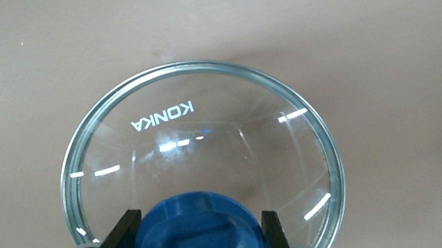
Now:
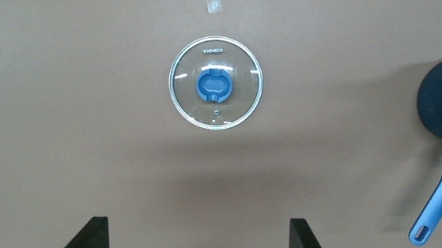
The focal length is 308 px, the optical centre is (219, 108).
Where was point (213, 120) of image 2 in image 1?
hidden
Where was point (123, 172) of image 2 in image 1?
out of view
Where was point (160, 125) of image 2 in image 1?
hidden
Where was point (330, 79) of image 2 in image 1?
[370, 133]
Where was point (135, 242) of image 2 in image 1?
out of view
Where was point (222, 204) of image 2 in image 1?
out of view
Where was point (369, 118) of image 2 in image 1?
[438, 172]
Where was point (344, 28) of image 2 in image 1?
[379, 55]
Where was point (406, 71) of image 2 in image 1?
out of view
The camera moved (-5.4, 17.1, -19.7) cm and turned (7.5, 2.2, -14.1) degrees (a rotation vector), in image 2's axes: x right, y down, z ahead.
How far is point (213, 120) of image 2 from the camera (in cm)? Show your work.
In image 1: hidden, so can't triangulate
Estimated depth ≈ 57.5 cm
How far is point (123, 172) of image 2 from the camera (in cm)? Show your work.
In image 1: out of view, so can't triangulate
Estimated depth ≈ 59.7 cm
